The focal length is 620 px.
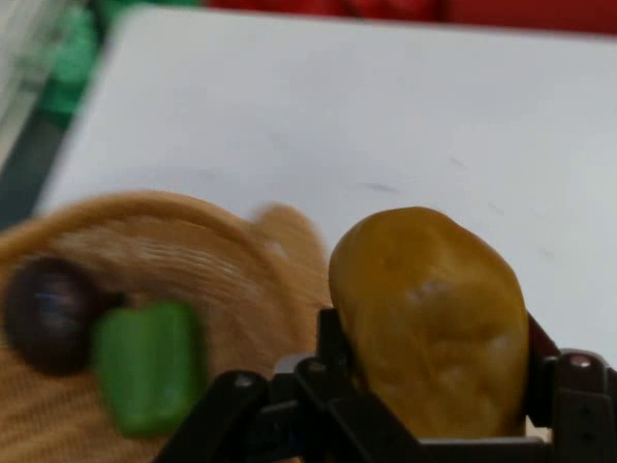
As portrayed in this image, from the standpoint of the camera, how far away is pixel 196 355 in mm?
410

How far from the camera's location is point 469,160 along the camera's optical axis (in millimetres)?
501

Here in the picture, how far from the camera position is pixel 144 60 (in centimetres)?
61.3

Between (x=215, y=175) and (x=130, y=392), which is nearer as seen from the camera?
(x=130, y=392)

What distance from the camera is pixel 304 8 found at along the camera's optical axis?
731mm

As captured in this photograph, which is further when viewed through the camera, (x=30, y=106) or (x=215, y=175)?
(x=30, y=106)

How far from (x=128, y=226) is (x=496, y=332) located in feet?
1.127

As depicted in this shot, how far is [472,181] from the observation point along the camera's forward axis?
0.492 metres

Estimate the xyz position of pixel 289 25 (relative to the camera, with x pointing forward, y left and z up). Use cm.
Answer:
(60.3, 1.8, 19.8)

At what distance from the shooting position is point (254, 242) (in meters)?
0.391

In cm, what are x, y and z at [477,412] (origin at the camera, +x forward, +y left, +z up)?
(14.3, -3.8, -4.1)

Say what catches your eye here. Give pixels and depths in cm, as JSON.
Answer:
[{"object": "green bell pepper", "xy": [149, 367], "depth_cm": 38.5}, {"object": "dark purple round vegetable", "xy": [48, 313], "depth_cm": 40.5}]

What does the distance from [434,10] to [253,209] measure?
1.214 ft

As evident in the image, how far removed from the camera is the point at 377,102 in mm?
543

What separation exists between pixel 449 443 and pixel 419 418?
35 mm

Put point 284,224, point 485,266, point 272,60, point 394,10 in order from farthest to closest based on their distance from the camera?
point 394,10, point 272,60, point 284,224, point 485,266

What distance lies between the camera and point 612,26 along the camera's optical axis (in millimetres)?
641

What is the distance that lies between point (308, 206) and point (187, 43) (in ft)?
0.749
